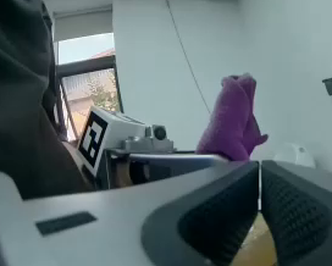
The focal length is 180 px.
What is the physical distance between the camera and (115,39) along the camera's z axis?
6.228 feet

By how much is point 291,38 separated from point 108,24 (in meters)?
2.03

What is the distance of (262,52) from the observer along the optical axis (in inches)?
66.86

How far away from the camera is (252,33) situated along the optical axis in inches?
69.79

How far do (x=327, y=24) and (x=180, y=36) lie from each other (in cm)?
152.9

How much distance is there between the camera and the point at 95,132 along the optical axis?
222 millimetres

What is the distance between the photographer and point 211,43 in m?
1.91

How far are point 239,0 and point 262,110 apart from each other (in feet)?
4.79

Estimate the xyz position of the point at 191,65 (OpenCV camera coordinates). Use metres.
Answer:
(0.232, -0.706, 1.913)

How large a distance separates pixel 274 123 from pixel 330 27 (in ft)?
4.00

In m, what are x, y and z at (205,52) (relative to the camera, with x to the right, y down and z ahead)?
(0.390, -0.867, 1.911)

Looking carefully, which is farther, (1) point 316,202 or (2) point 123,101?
(2) point 123,101

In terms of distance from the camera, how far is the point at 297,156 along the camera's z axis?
1.27m

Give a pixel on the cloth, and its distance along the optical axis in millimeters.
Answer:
[236, 117], 146 millimeters

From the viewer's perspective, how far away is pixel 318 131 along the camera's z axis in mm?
1255

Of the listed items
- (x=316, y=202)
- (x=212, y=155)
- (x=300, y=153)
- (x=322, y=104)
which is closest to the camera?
(x=316, y=202)

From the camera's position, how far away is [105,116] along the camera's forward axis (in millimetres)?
213

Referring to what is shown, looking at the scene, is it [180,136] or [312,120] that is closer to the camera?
[312,120]
